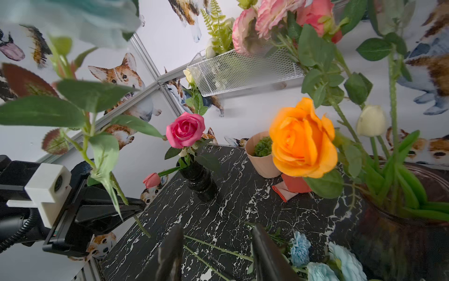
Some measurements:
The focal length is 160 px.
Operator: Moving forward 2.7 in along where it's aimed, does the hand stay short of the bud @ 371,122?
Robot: Yes
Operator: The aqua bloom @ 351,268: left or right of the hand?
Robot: Right
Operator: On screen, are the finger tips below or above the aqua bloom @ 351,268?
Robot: Above
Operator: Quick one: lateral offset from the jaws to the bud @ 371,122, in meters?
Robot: Right by 0.209 m
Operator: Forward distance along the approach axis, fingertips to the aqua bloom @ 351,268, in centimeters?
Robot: 10.5 cm
